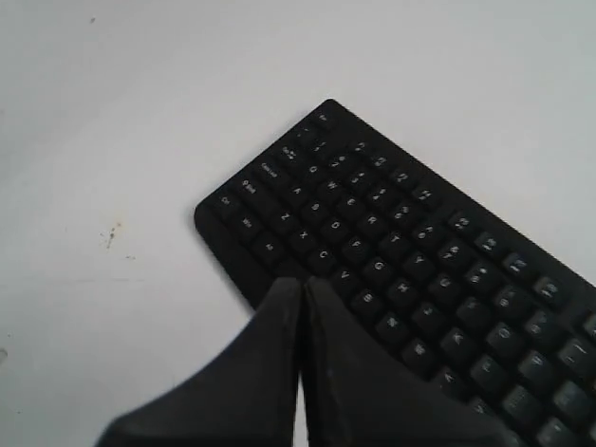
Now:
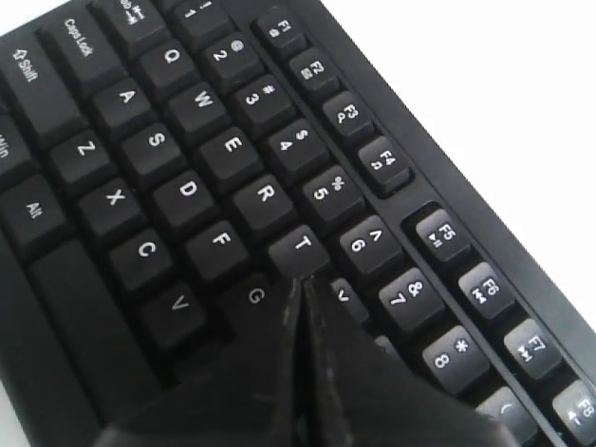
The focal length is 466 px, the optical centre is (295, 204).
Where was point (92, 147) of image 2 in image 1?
[287, 215]
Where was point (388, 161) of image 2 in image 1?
[428, 195]
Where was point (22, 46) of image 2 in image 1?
[245, 179]
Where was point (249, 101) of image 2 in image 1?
[353, 181]
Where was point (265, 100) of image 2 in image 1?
[361, 179]
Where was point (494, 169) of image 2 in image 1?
[487, 191]
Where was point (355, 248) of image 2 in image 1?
[419, 235]
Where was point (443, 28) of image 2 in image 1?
[443, 127]
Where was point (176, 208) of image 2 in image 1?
[331, 234]
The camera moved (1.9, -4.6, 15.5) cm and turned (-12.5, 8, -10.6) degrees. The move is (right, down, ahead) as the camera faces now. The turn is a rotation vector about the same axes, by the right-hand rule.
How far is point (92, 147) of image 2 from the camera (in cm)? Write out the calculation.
Match in image 1: (287, 215)
Lens distortion: small
Without the rotation = (287, 215) rotated by (12.5, -8, 10.6) degrees = (228, 104)
Shift in x = 228 − 92 = 136 px
Pixels from centre = 228 − 295 = -67 px
Depth = (focal length × move right − pixels from centre × move ahead) ÷ shift = (466 × 1.9 − (-67) × 15.5) ÷ 136 = (885.4 − (-1038.5)) ÷ 136 = 1923.9 ÷ 136 = 14.1 cm
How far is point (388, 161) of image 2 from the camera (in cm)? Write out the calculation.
Match in image 1: (428, 195)
Lens distortion: small
Without the rotation = (428, 195) rotated by (12.5, -8, 10.6) degrees = (371, 112)
Shift in y = 112 − 161 = -49 px
Pixels from centre = 112 − 204 = -92 px
Depth = (focal length × move down − pixels from centre × move ahead) ÷ shift = (466 × (-4.6) − (-92) × 15.5) ÷ (-49) = (-2143.6 − (-1426)) ÷ (-49) = -717.6 ÷ (-49) = 14.6 cm
